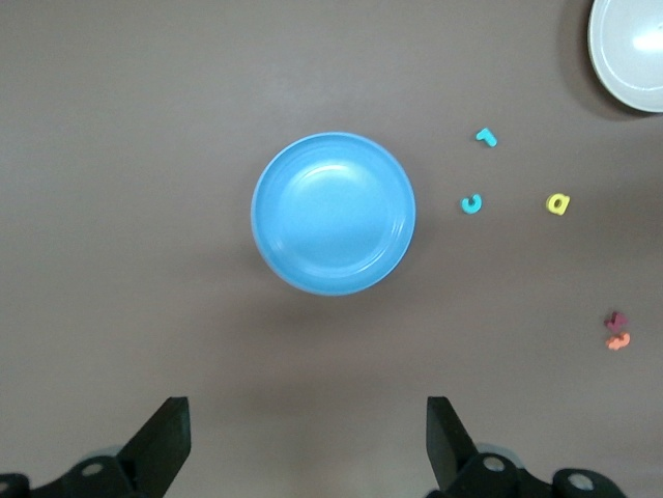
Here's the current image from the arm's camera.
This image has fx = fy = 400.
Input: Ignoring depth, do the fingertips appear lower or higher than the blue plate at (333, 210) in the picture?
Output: Lower.
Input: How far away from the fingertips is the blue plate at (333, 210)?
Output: Around 14.0 inches.
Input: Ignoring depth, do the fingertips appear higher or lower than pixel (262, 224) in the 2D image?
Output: Lower.
